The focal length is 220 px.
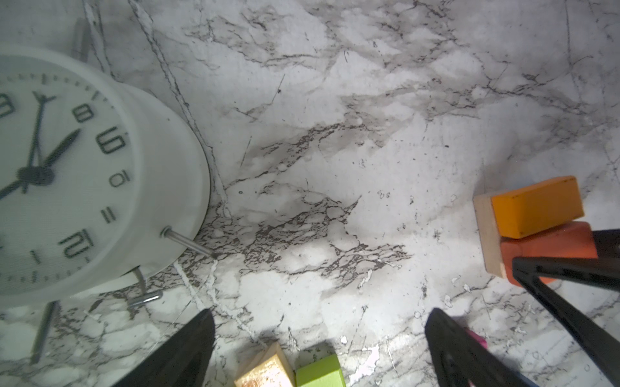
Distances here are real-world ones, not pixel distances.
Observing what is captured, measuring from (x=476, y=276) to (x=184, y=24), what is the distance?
0.906ft

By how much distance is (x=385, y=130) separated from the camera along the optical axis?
0.544 ft

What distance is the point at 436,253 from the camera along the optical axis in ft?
0.555

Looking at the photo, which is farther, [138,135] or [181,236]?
[181,236]

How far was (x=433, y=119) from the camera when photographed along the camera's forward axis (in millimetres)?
172

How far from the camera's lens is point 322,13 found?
0.162 m

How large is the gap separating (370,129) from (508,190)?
0.410 feet

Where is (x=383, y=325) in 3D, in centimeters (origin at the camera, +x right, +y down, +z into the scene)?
(4.7, 8.8, 16.1)

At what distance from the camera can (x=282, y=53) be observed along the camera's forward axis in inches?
6.16

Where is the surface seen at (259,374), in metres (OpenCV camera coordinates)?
(-0.037, 0.102, 0.134)

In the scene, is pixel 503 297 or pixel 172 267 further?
pixel 503 297

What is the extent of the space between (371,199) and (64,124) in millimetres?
171

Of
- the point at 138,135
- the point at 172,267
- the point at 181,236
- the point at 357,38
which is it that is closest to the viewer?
the point at 138,135

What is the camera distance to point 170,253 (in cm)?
12.6

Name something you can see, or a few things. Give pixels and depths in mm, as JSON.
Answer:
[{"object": "tan cube", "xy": [265, 368], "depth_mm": 135}, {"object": "green cube", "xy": [320, 372], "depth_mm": 143}, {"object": "white round clock", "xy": [67, 174], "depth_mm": 98}]

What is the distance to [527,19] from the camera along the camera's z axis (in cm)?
18.7

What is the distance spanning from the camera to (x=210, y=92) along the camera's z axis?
14.9cm

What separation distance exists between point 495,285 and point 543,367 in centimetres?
8.0
